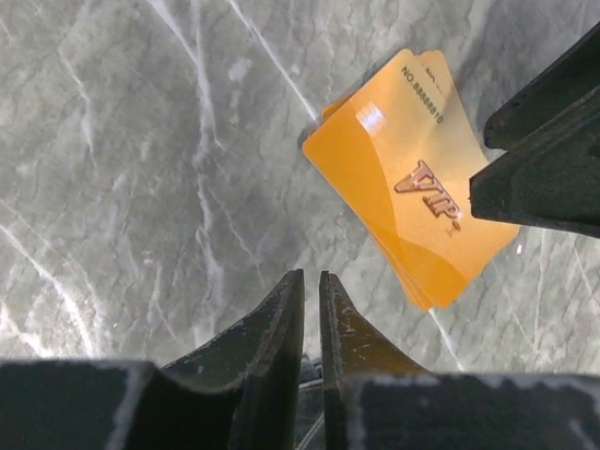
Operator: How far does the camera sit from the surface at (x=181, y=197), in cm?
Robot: 16 cm
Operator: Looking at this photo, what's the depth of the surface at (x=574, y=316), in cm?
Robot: 21 cm
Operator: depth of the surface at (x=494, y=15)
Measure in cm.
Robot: 18 cm
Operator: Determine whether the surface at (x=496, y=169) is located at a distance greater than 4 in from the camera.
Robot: Yes
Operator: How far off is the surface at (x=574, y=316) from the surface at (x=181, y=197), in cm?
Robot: 18 cm
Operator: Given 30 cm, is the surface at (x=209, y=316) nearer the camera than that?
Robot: Yes
